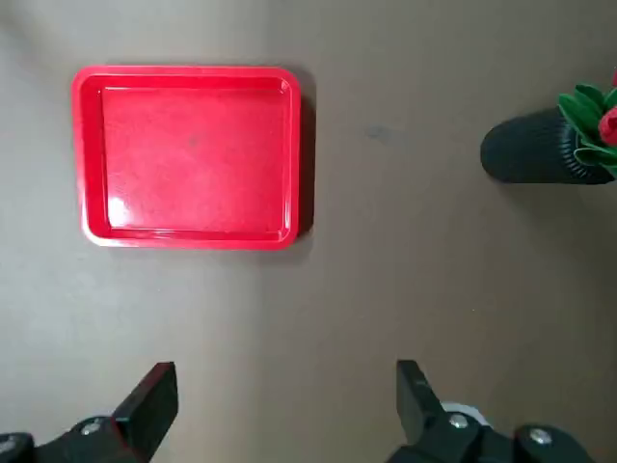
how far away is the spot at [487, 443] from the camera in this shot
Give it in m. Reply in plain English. The distance from the camera to the spot at [487, 443] is 0.091 m.
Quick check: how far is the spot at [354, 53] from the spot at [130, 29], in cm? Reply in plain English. The spot at [354, 53] and the spot at [130, 29] sit about 33.4 cm from each other.
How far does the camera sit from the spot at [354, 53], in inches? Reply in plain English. In this image, the depth of the spot at [354, 53] is roughly 21.7 in.
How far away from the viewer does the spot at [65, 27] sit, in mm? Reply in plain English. The z-distance from the camera to the spot at [65, 27] is 550 mm.
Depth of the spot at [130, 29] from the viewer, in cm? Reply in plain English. From the lens, the spot at [130, 29] is about 54.9 cm away.
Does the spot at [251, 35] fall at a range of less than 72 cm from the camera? yes
